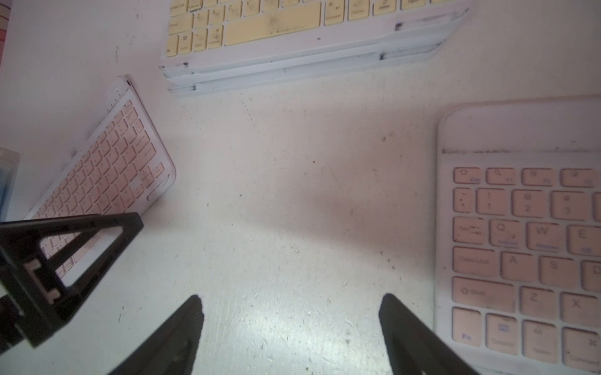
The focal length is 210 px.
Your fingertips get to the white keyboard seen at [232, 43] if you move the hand 4.9 cm left, 11.0 cm up and 14.1 cm forward.
